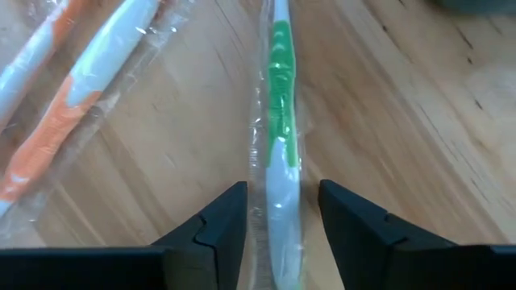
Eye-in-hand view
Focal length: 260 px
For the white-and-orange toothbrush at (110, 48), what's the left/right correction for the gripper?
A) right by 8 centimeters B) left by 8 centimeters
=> B
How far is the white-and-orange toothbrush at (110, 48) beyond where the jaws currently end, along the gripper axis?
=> 2 centimeters.
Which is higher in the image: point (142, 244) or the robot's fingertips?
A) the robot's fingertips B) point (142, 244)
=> A
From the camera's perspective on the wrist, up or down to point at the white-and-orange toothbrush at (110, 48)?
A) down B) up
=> B
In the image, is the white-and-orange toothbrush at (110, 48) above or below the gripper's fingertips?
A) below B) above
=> B
